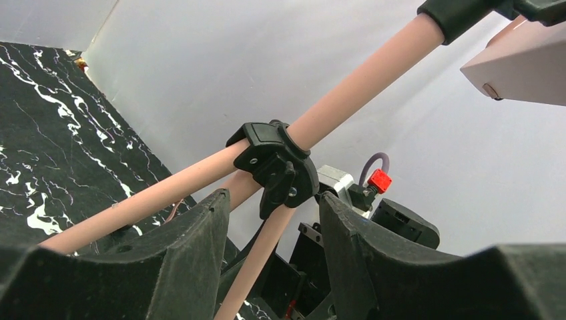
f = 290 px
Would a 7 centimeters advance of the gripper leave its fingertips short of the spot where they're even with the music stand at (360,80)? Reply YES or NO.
NO.
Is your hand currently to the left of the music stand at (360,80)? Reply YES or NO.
YES.
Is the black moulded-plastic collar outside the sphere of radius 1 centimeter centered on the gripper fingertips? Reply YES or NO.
YES.
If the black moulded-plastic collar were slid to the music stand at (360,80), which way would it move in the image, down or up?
up
